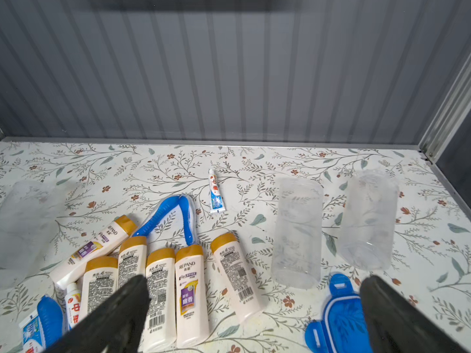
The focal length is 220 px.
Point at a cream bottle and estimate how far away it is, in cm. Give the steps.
Position in the image: (193, 323)
Endpoints: (176, 296), (205, 295)
Apparent span = √((205 - 176)² + (296 - 295)²) = 29 px
Physical span ≈ 3.9 cm
Depth = focal length · physical span / apparent span = 220 · 3.9 / 29 = 29.6 cm
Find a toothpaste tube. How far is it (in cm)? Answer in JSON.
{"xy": [216, 199], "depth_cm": 43.8}
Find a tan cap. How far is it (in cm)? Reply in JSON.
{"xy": [101, 261], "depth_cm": 33.1}
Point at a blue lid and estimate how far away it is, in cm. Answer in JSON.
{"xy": [336, 336], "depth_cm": 28.4}
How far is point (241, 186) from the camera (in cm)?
47.8
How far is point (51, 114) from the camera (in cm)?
57.9
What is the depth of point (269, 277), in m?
0.340
